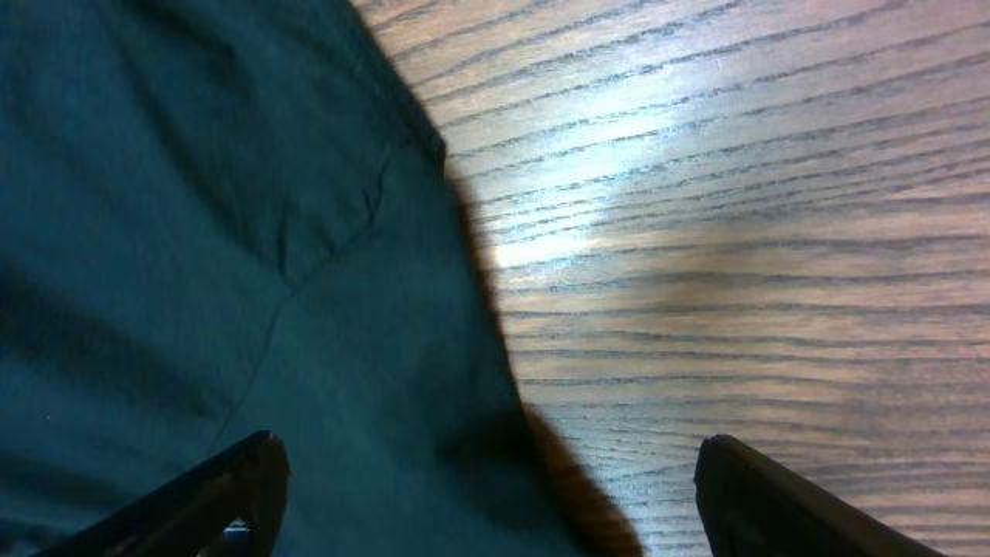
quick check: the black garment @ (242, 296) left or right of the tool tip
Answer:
left
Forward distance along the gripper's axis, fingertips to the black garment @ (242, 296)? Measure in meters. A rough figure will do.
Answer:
0.09 meters
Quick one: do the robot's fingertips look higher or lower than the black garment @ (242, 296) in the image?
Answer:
lower
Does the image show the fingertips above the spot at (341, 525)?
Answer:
yes
